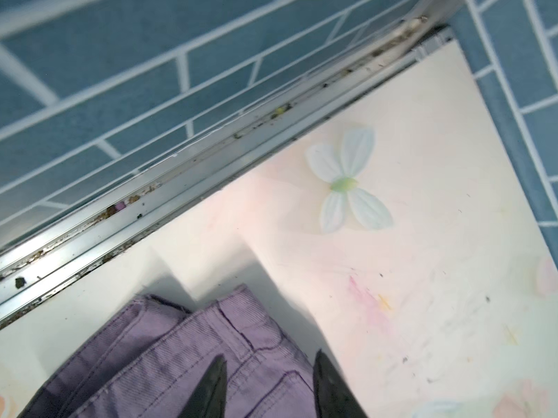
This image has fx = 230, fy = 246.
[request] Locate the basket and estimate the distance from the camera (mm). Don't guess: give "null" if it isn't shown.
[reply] null
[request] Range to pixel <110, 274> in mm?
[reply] 182 mm
